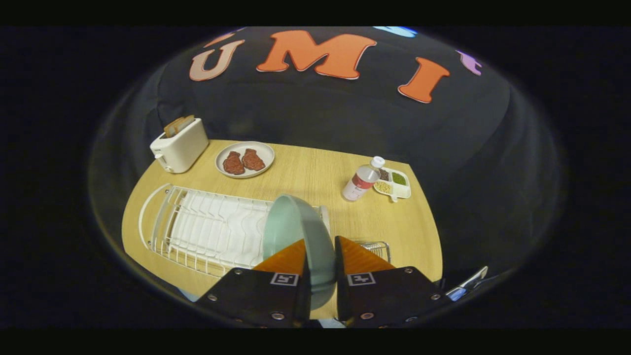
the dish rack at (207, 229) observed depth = 30.9 cm
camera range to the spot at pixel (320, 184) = 48.6 cm
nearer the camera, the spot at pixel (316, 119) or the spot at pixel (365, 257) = The spot at pixel (365, 257)
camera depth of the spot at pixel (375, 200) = 48.9 cm
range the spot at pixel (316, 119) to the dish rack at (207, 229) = 50.9 cm
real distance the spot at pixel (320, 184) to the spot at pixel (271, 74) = 42.9 cm
